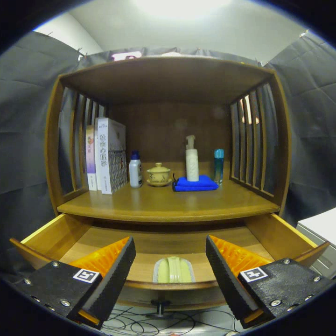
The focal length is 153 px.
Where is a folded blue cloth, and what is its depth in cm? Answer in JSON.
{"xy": [196, 184], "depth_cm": 45.8}
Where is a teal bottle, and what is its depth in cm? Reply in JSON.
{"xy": [219, 165], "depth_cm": 51.3}
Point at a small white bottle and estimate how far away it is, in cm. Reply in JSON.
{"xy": [135, 170], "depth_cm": 47.8}
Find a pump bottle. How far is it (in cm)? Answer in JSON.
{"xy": [192, 161], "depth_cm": 51.9}
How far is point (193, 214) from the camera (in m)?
0.29
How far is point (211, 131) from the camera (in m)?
0.58
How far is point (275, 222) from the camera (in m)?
0.26
